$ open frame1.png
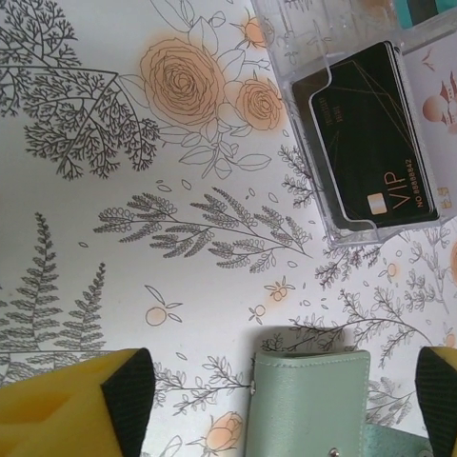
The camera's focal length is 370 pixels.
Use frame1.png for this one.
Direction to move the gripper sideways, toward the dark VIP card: right.
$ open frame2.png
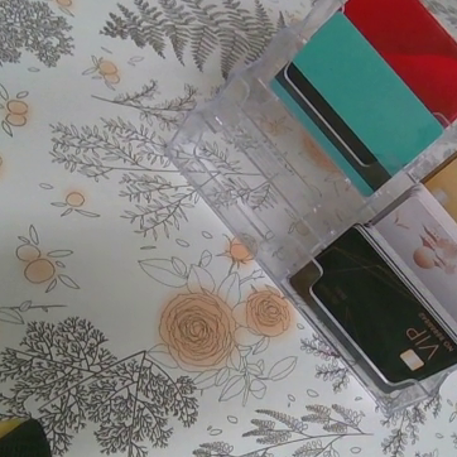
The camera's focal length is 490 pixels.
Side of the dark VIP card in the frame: right.
